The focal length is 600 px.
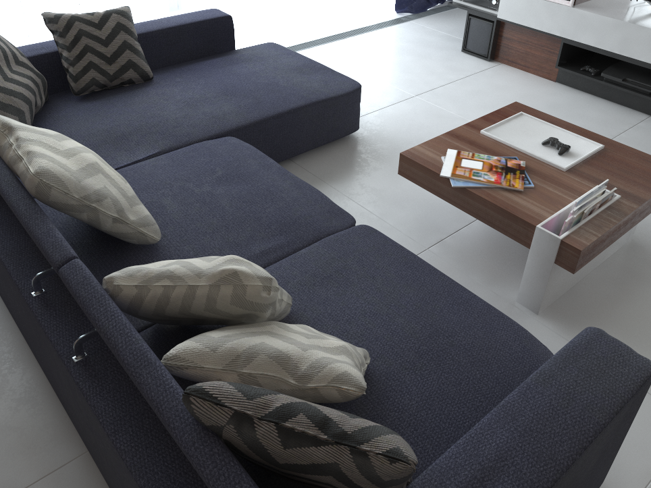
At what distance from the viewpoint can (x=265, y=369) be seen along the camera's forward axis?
120 cm

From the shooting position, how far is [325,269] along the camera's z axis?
1858mm

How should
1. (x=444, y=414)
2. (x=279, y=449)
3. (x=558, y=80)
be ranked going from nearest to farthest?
(x=279, y=449), (x=444, y=414), (x=558, y=80)

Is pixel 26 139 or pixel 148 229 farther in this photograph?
pixel 148 229

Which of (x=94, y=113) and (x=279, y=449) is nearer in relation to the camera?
(x=279, y=449)

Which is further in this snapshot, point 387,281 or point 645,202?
point 645,202

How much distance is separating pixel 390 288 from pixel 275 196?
2.00ft

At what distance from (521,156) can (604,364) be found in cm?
123

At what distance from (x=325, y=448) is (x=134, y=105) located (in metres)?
2.11

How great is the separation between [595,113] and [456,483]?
9.85 feet

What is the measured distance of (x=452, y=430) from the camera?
1422 mm

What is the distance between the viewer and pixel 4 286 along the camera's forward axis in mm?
1855

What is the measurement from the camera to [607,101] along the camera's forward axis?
11.9ft

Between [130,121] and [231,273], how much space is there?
58.6 inches

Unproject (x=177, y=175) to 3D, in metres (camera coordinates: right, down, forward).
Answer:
(-0.56, -0.26, 2.25)

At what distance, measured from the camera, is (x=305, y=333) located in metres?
1.34

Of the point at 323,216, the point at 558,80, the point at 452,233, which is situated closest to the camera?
the point at 323,216

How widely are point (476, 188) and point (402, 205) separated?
1.79 ft

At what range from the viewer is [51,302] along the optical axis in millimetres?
1539

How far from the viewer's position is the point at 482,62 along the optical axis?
13.4ft

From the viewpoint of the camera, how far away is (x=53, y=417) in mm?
1797

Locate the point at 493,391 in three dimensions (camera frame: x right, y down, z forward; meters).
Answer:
(0.41, 0.36, 1.51)

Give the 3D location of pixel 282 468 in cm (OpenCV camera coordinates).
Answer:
(-7, 38, 106)
